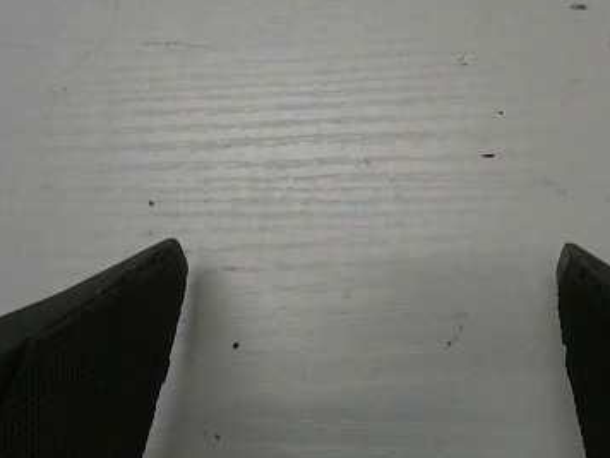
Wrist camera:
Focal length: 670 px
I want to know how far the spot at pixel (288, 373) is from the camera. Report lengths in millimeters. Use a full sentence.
From the look of it, the spot at pixel (288, 373) is 159 mm from the camera.

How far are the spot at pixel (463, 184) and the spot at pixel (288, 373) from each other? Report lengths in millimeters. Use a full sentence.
The vector from the spot at pixel (463, 184) to the spot at pixel (288, 373) has a length of 61 mm.

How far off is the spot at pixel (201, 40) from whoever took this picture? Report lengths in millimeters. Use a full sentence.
The distance between the lens and the spot at pixel (201, 40) is 174 mm.

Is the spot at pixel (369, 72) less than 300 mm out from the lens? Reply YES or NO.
YES

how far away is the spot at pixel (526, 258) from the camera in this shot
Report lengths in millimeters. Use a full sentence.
The spot at pixel (526, 258) sits 156 mm from the camera.

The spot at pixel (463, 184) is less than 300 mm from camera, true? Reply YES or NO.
YES

